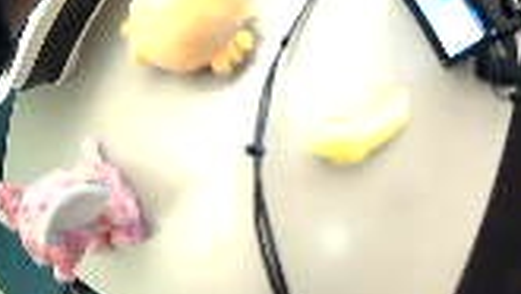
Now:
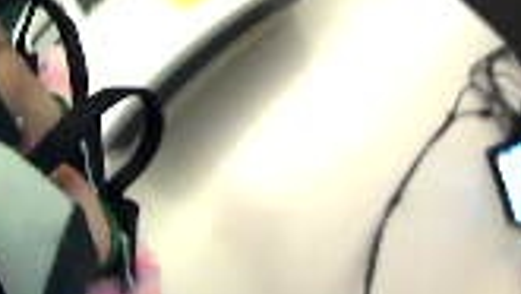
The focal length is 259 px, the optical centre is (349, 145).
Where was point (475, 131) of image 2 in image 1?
out of view
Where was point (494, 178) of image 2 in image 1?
[414, 14]
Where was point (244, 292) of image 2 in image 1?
[149, 156]
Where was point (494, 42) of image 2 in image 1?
out of view
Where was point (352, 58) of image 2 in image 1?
out of view
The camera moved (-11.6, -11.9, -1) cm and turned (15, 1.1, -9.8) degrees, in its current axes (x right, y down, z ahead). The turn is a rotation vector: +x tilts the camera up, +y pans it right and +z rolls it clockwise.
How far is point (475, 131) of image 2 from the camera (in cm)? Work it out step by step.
Match in image 1: out of view, so can't triangulate
Depth by eye ≈ 36.0 cm
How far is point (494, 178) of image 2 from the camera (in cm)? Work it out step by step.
Match in image 1: (414, 14)
Lens distortion: too large to triangulate
Depth by eye ≈ 34.2 cm
